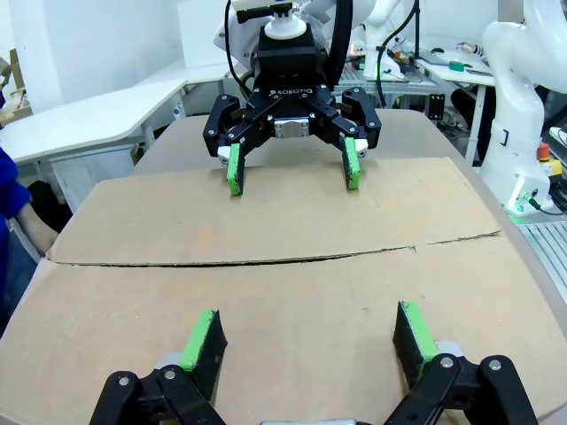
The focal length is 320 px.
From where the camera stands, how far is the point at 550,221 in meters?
0.541

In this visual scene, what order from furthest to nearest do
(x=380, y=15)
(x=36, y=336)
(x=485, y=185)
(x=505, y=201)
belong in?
(x=380, y=15) > (x=505, y=201) > (x=485, y=185) > (x=36, y=336)

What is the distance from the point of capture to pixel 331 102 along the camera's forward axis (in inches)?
10.93

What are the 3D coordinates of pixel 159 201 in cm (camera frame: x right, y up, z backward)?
(-10.5, 1.3, -25.7)

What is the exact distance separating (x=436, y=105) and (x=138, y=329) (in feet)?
5.574

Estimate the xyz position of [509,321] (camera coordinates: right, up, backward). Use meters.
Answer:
(0.121, -0.056, -0.136)

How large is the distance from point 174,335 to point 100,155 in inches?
70.67

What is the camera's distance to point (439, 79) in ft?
4.870

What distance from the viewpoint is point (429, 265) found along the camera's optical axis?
0.182 m

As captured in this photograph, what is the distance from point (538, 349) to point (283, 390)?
0.132 m

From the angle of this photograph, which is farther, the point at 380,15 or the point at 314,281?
the point at 380,15

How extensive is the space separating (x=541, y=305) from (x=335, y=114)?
0.214 metres

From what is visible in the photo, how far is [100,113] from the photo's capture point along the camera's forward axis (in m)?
0.899

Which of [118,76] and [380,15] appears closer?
[380,15]

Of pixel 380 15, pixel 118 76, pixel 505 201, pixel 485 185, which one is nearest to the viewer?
pixel 485 185

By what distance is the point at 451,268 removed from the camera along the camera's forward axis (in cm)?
17.5

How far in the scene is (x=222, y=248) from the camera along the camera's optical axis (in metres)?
0.207

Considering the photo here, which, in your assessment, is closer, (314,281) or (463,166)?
(314,281)

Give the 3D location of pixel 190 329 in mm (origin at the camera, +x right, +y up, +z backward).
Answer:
(-47, -58, -153)

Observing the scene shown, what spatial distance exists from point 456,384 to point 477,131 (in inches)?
80.66

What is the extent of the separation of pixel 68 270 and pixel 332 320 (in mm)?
188

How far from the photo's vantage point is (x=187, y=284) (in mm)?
185

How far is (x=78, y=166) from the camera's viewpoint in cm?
149.4
